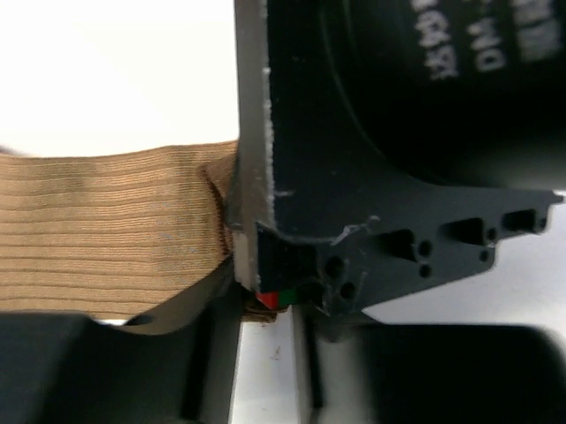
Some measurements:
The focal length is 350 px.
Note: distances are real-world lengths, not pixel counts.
From the spot at pixel (172, 207) to the spot at pixel (119, 25) it is 0.088 meters.
The range from the camera to the spot at pixel (174, 167) is 0.158 meters.
The spot at pixel (183, 223) sits 0.158 meters from the camera.
Judging by eye, the spot at pixel (119, 25) is 0.159 meters from the camera.
Measured from the camera, the closer of the spot at pixel (61, 246) and the spot at pixel (386, 277) is the spot at pixel (386, 277).
The spot at pixel (171, 120) is at a depth of 0.158 meters.
